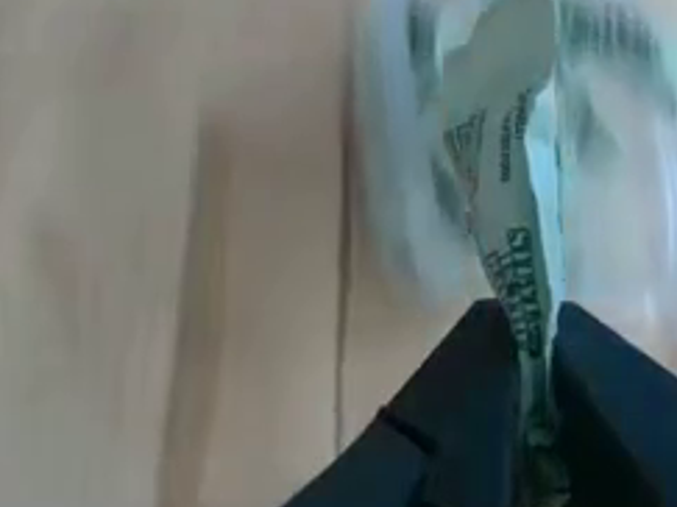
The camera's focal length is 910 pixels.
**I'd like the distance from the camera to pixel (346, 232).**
The distance between the lens and pixel (346, 232) is 26.5 centimetres.

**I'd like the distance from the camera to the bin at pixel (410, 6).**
The distance between the lens and the bin at pixel (410, 6) is 26.0 centimetres.

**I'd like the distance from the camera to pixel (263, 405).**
The distance between the lens and pixel (263, 405) is 23.5 centimetres.

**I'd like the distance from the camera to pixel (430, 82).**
The distance between the lens and pixel (430, 82) is 25.0 centimetres.

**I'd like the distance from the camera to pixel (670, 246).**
The distance between the lens and pixel (670, 246) is 31.3 centimetres.

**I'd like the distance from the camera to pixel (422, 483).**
The distance between the lens and pixel (422, 483) is 6.5 centimetres.

